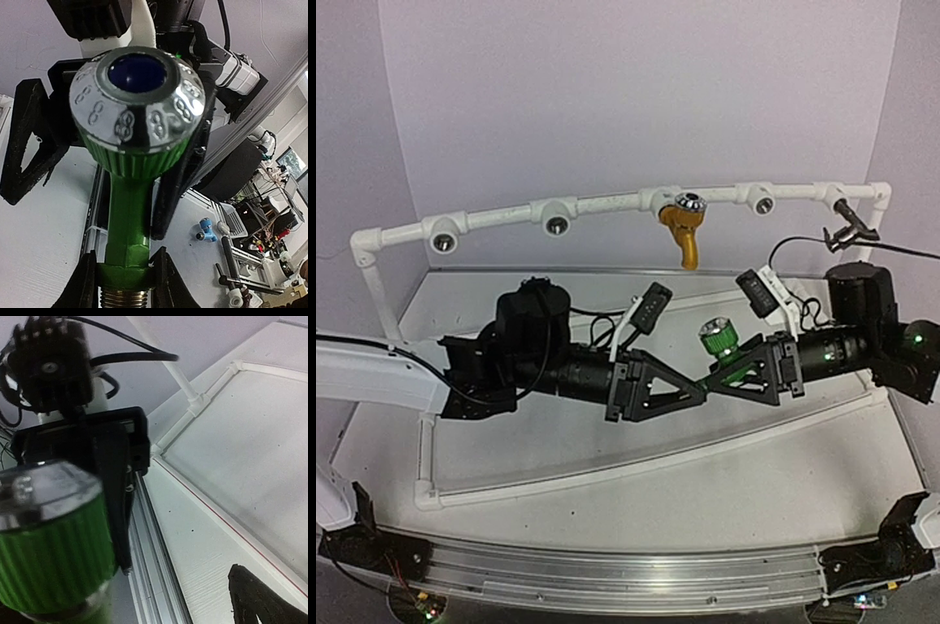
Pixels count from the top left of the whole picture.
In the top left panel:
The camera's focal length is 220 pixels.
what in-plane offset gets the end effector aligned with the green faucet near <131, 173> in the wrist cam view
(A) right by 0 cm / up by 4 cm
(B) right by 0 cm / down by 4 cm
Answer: A
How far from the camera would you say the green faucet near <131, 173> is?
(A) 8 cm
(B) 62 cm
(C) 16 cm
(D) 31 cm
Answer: A
